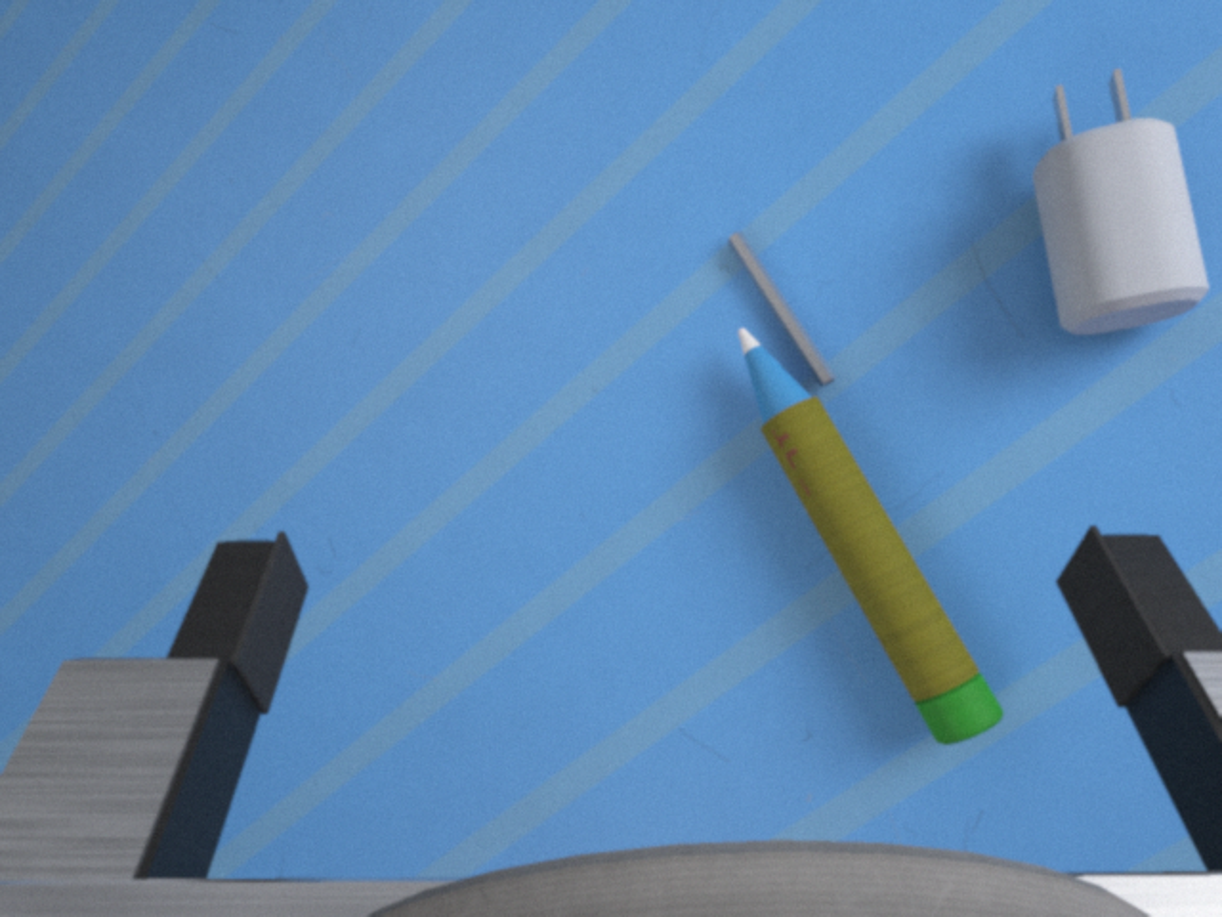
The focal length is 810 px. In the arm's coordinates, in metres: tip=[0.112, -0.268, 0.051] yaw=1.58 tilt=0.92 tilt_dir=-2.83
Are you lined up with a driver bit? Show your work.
Driver bit: pixel (781, 310)
Going straight down, the gripper lands at: (814, 543)
Offset right in the image ≈ -0.006 m
Offset up in the image ≈ 0.068 m
Image right, in the arm's axes = (cos(yaw), sin(yaw)) = (cos(1.58), sin(1.58)) = (-0.009, 1.000)
Image up, in the arm's axes = (-sin(yaw), cos(yaw)) = (-1.000, -0.009)
Move = offset right × image right + offset up × image up = -0.006 × (-0.009, 1.000) + 0.068 × (-1.000, -0.009) = (-0.068, -0.007) m
Goal = tip + move = (0.112, -0.268) + (-0.068, -0.007) = (0.044, -0.275) m
Distance to move = √((-0.068)² + (-0.007)²) = 0.068 m
Lined up (within 0.02 m)? 0.068 ≥ 0.02, so no
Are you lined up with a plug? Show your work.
Plug: pixel (1117, 222)
Going straight down, the gripper lands at: (814, 543)
Offset right in the image ≈ 0.074 m
Offset up in the image ≈ 0.073 m
Image right, in the arm's axes = (cos(yaw), sin(yaw)) = (cos(1.58), sin(1.58)) = (-0.009, 1.000)
Image up, in the arm's axes = (-sin(yaw), cos(yaw)) = (-1.000, -0.009)
Move = offset right × image right + offset up × image up = 0.074 × (-0.009, 1.000) + 0.073 × (-1.000, -0.009) = (-0.074, 0.073) m
Goal = tip + move = (0.112, -0.268) + (-0.074, 0.073) = (0.038, -0.195) m
Distance to move = √((-0.074)² + 0.073²) = 0.104 m
Lined up (within 0.02 m)? 0.104 ≥ 0.02, so no
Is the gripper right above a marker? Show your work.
Marker: pixel (871, 556)
Going straight down, the gripper lands at: (814, 543)
Offset right in the image ≈ 0.017 m
Offset up in the image ≈ -0.003 m
Image right, in the arm's axes = (cos(yaw), sin(yaw)) = (cos(1.58), sin(1.58)) = (-0.009, 1.000)
Image up, in the arm's axes = (-sin(yaw), cos(yaw)) = (-1.000, -0.009)
Move = offset right × image right + offset up × image up = 0.017 × (-0.009, 1.000) + (-0.003) × (-1.000, -0.009) = (0.003, 0.017) m
Goal = tip + move = (0.112, -0.268) + (0.003, 0.017) = (0.115, -0.251) m
Distance to move = √(0.003² + 0.017²) = 0.017 m
Lined up (within 0.02 m)? 0.017 < 0.02, so yes
